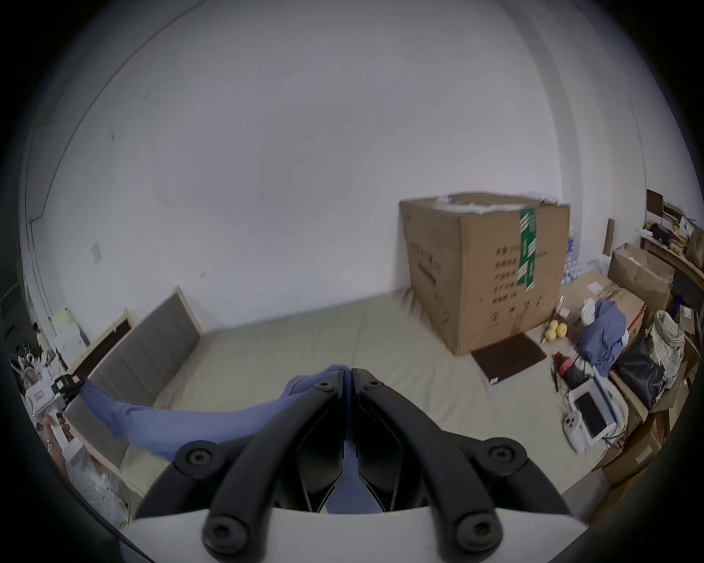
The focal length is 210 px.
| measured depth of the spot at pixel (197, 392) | 0.72 meters |
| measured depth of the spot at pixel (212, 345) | 1.08 meters |
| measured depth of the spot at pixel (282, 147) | 0.87 meters |
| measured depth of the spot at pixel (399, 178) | 0.97 meters |
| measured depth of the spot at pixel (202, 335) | 1.23 meters |
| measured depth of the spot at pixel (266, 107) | 0.76 meters |
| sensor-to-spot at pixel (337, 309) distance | 1.18 meters |
